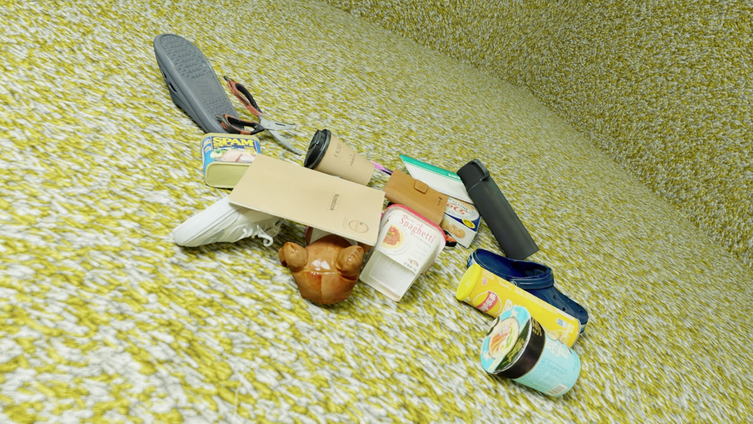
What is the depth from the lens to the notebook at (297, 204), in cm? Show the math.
Opposite edges: (241, 176), (380, 219)
Real span across the view ~ 21.0 cm
Span in pixels = sqrt((380 - 241)**2 + (219 - 176)**2) = 145 px
Focal length ~ 540 px
Distance from the camera = focal length * real span / span in pixels = 540 * 21.0 / 145 = 78.2 cm
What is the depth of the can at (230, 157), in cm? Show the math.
Opposite edges: (200, 152), (261, 152)
Real span across the view ~ 10.2 cm
Span in pixels = 261 - 200 = 61 px
Distance from the camera = focal length * real span / span in pixels = 540 * 10.2 / 61 = 90.3 cm
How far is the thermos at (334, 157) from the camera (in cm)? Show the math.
Opposite edges: (307, 149), (374, 170)
Real span across the view ~ 14.2 cm
Span in pixels = sqrt((374 - 307)**2 + (170 - 149)**2) = 70 px
Distance from the camera = focal length * real span / span in pixels = 540 * 14.2 / 70 = 109.5 cm
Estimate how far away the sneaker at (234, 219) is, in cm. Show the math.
Opposite edges: (173, 230), (280, 229)
Real span across the view ~ 15.8 cm
Span in pixels = sqrt((280 - 173)**2 + (230 - 229)**2) = 107 px
Distance from the camera = focal length * real span / span in pixels = 540 * 15.8 / 107 = 79.7 cm
